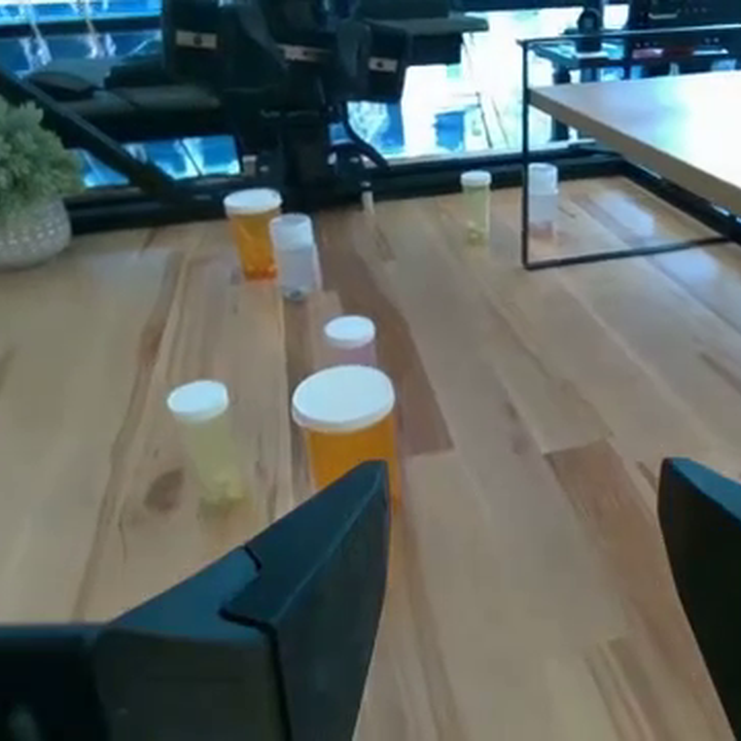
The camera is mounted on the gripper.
(1) As seen from the camera, a string stretched from the white cap at pixel column 342, row 402 to the gripper would run in which direction, left or right? Return JSON.
Solution: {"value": "right"}
(2) If this photo were cropped to just its right half, would most of the pale yellow bottle at pixel column 200, row 400 survive the crop? Return JSON.
Solution: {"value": "no"}
(3) Scanning the image from right to left, is the white cap at pixel column 342, row 402 passed before the pale yellow bottle at pixel column 200, row 400? Return JSON.
Solution: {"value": "yes"}
